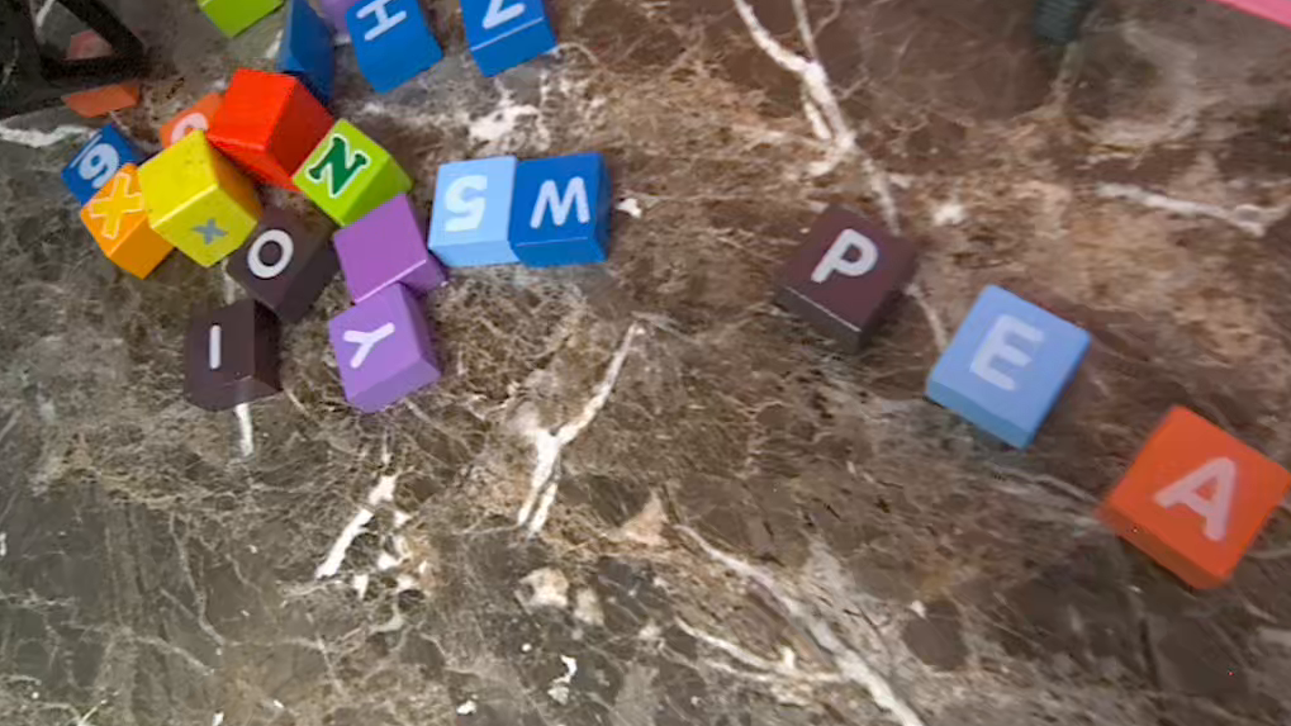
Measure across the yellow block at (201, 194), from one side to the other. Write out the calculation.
Physical span ≈ 3.5 cm
Edges: (161, 235), (231, 165)
Span in pixels = √((231 - 161)² + (235 - 165)²) = 99 px
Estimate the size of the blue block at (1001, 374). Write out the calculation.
Physical span ≈ 3.4 cm
Edges: (974, 423), (1039, 308)
Span in pixels = √((1039 - 974)² + (423 - 308)²) = 132 px
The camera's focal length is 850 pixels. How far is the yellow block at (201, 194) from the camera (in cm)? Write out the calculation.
Distance from the camera = focal length · physical span / span in pixels = 850 · 3.5 / 99 = 30.1 cm
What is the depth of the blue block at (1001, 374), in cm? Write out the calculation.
Distance from the camera = focal length · physical span / span in pixels = 850 · 3.4 / 132 = 21.9 cm
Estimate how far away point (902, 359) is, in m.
0.250
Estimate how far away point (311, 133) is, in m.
0.322
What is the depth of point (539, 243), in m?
0.279
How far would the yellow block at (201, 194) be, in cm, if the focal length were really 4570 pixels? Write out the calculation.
Distance from the camera = focal length · physical span / span in pixels = 4570 · 3.5 / 99 = 161.6 cm
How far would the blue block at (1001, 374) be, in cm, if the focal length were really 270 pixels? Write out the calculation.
Distance from the camera = focal length · physical span / span in pixels = 270 · 3.4 / 132 = 7.0 cm
